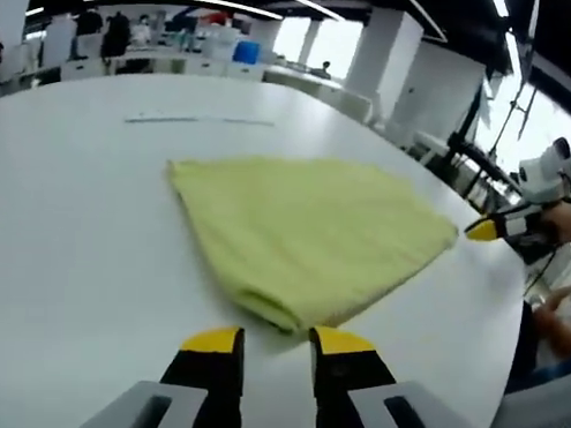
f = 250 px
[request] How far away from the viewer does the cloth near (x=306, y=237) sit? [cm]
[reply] 21.8 centimetres
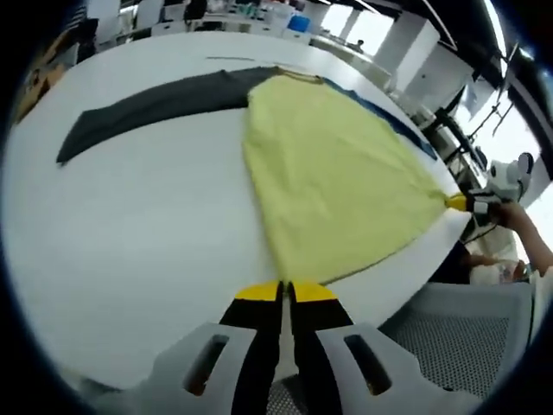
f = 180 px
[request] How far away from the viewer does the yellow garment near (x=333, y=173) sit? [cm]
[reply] 20.1 centimetres
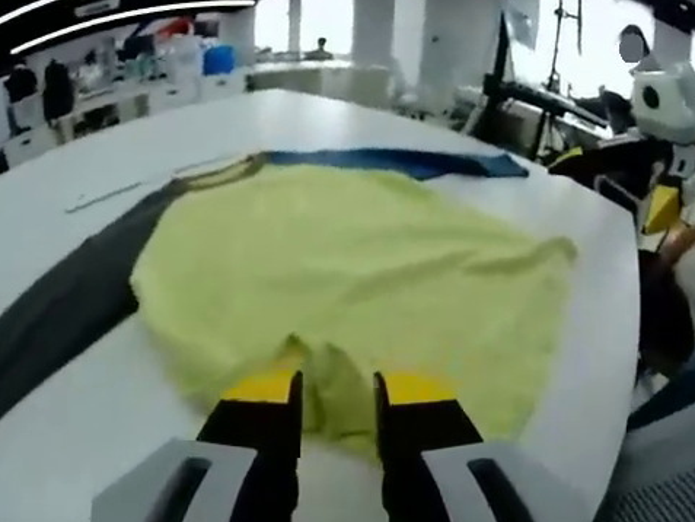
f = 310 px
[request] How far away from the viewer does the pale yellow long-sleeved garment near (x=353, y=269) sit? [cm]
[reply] 23.3 centimetres
